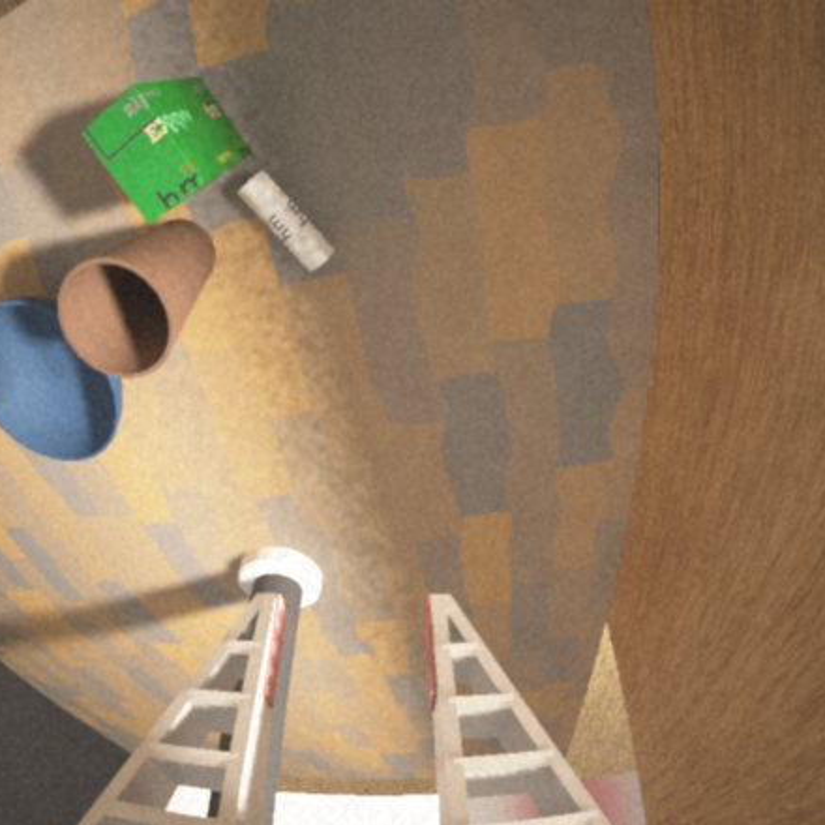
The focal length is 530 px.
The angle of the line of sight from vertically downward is 36°.
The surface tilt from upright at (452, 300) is 90°.
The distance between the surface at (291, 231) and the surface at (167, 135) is 109 mm.
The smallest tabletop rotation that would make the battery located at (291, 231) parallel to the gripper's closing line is 52°.
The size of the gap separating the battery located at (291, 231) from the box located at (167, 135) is 12 mm.
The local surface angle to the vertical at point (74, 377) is 88°.
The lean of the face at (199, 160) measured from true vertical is 1°.
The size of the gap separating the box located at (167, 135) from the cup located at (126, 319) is 18 mm.
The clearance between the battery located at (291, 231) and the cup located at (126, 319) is 38 mm.
